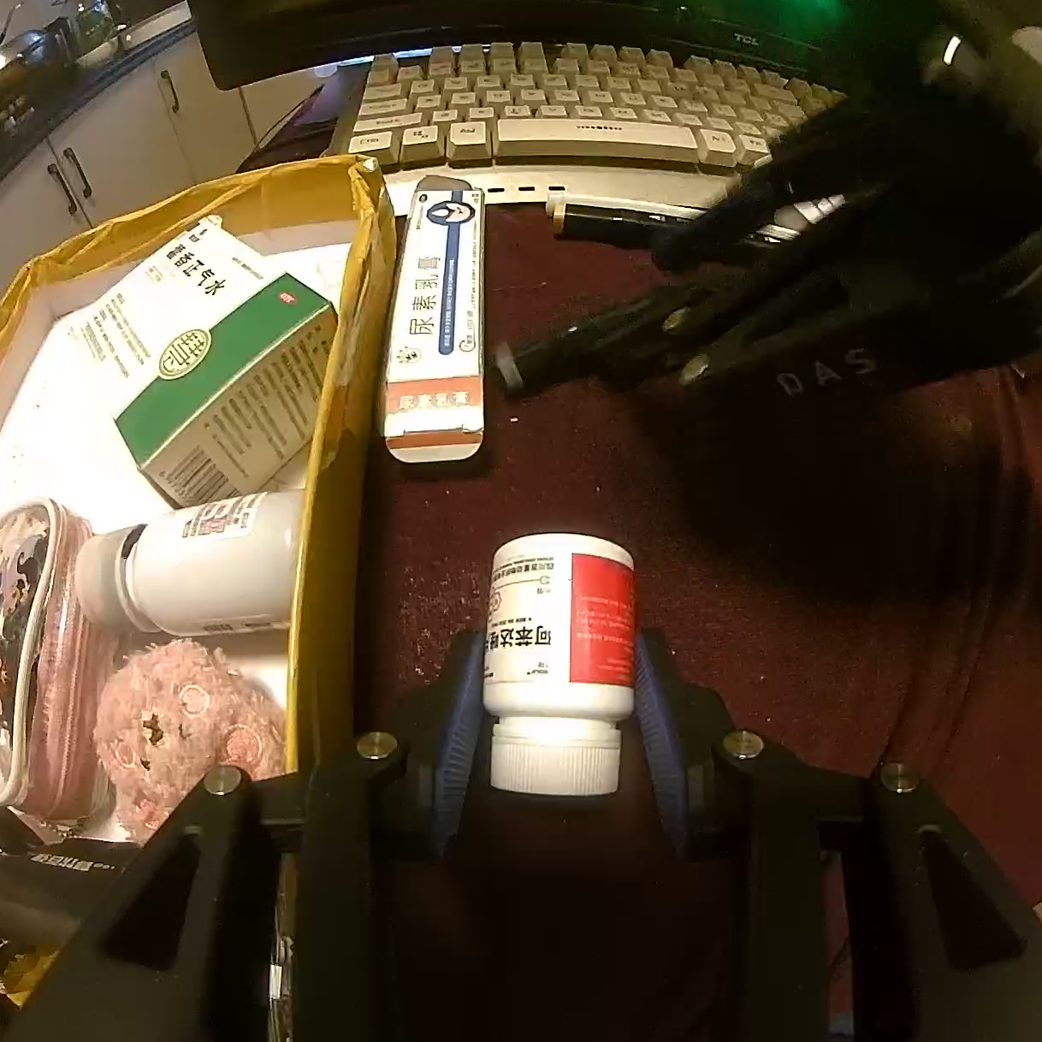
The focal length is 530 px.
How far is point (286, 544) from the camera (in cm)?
10.6
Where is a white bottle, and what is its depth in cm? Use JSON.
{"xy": [207, 569], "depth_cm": 10.3}
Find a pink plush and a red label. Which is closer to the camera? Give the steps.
Pink plush: at (178, 715), depth ≈ 9.0 cm
Red label: at (601, 584), depth ≈ 11.3 cm
Comparison: 9.0 < 11.3
Closer: pink plush
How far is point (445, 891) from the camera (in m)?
0.107
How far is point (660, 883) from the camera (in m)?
0.111
